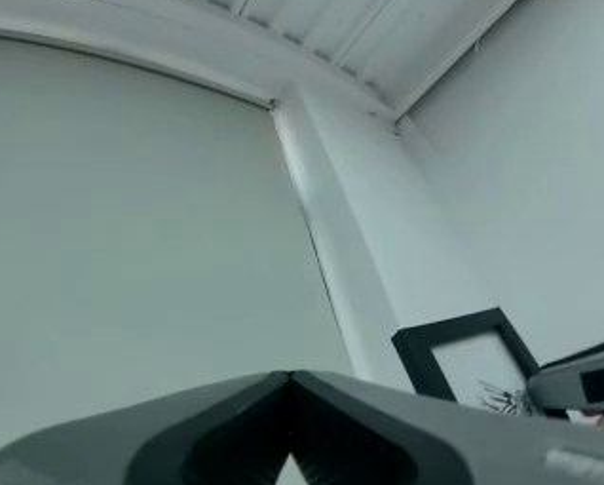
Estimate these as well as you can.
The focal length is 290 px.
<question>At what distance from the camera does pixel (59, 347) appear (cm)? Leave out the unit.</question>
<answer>46</answer>
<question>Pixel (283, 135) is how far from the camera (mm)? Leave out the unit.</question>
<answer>1344</answer>
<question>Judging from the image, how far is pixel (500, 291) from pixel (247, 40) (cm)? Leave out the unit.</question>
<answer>184</answer>
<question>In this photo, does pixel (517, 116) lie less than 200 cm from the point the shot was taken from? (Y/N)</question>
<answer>Y</answer>
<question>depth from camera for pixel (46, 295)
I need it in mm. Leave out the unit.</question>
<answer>483</answer>
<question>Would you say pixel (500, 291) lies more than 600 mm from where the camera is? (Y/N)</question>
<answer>Y</answer>
